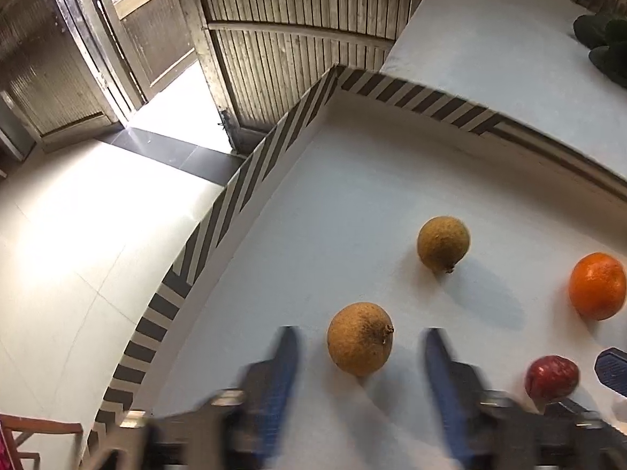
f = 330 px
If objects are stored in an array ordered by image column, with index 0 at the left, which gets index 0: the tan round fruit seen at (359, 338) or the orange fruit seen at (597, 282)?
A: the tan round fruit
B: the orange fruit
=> A
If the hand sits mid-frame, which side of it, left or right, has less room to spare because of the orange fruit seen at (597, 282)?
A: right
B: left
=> A
